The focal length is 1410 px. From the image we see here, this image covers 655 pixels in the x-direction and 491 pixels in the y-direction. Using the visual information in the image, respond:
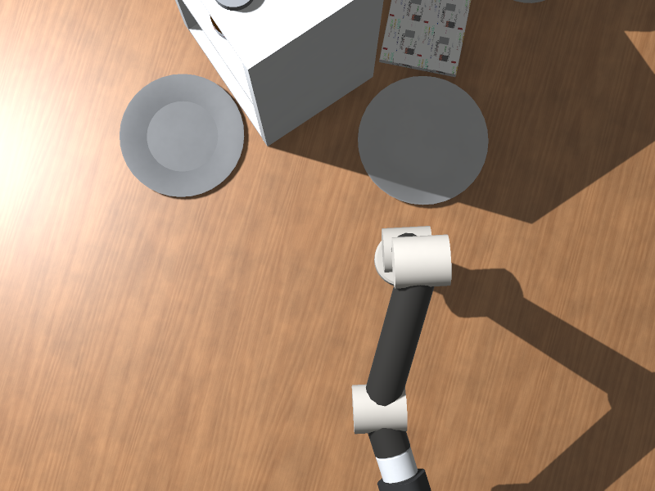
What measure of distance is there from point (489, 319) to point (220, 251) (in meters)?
0.494

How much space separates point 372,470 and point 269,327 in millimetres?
311

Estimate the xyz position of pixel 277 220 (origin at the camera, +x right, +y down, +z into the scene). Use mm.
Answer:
(-89, -45, 2529)

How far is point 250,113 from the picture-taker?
2.533m

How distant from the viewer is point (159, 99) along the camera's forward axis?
254.3 cm

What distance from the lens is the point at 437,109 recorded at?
100.22 inches

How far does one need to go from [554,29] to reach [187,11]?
0.665 meters

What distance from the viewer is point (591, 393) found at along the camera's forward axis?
2.497 m

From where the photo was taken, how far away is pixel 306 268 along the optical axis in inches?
99.24

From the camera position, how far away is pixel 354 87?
99.99 inches

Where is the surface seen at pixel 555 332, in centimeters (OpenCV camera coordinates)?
(40.5, 15.5, 250.8)

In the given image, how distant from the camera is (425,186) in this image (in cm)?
252.6

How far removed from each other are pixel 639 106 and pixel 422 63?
1.318ft

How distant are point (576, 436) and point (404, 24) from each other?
2.612ft

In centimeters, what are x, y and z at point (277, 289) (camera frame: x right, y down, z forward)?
(-8.8, 7.8, 251.7)

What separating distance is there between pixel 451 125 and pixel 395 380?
63.9 cm

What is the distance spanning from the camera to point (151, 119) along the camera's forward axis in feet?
8.348

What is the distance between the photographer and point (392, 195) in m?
2.513
